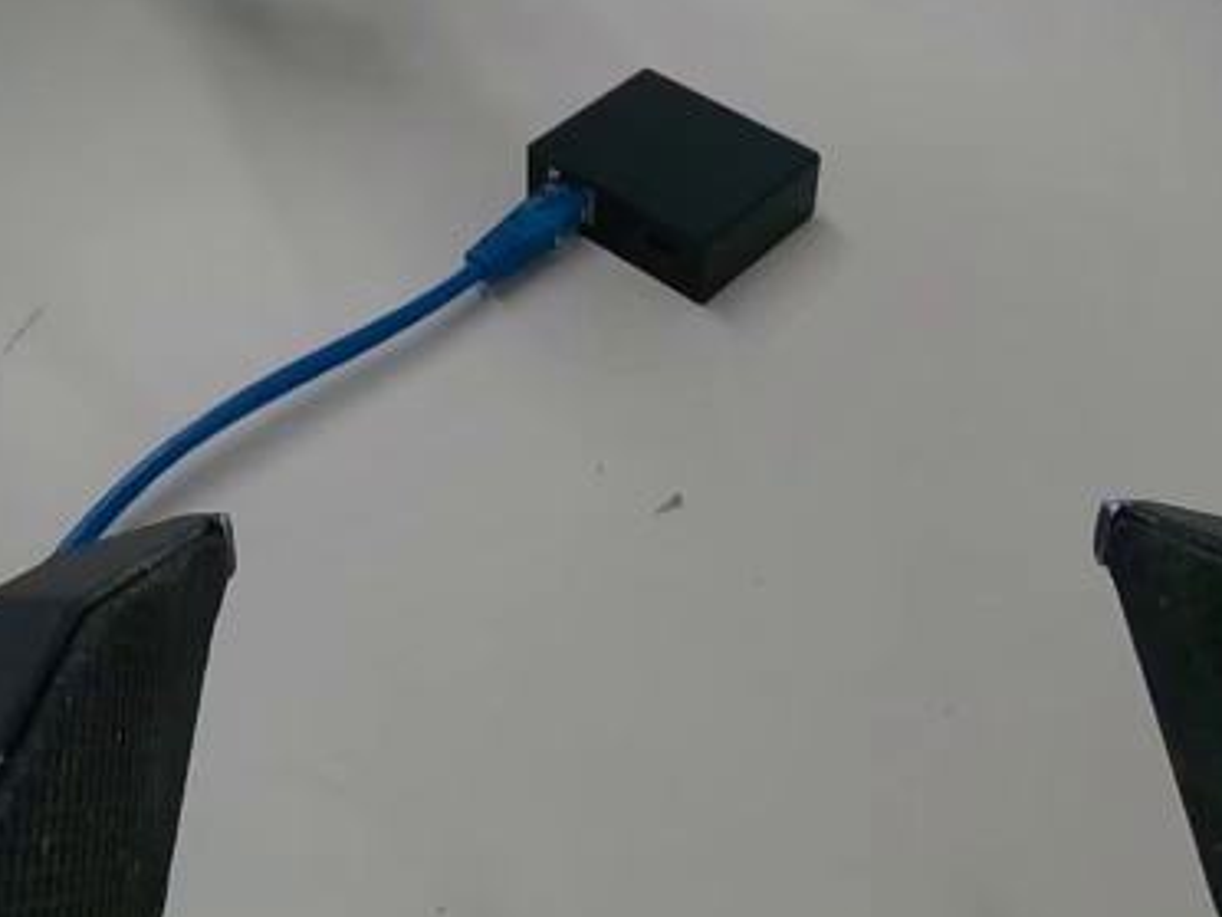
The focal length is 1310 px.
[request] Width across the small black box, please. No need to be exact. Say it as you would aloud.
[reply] six centimetres
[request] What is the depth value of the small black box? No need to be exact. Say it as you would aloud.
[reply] twenty-nine centimetres
